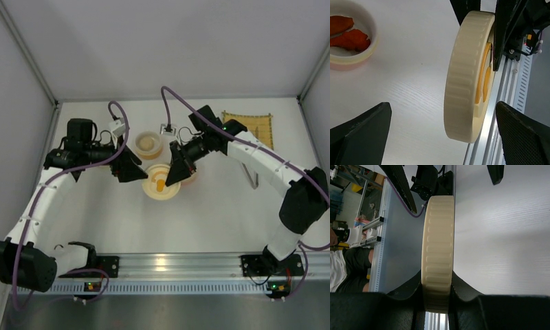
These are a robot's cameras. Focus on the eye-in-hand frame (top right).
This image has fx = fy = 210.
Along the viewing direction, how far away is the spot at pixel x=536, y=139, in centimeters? 8 centimeters from the camera.
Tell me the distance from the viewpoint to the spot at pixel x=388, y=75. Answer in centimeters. Close to 40 centimeters.
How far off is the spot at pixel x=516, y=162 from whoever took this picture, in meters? I'd estimate 0.11 meters.
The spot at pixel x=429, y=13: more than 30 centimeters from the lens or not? Yes
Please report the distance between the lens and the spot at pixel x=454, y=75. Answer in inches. Its depth is about 6 inches.
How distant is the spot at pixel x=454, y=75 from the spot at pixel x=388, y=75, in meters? Close to 0.28 meters.
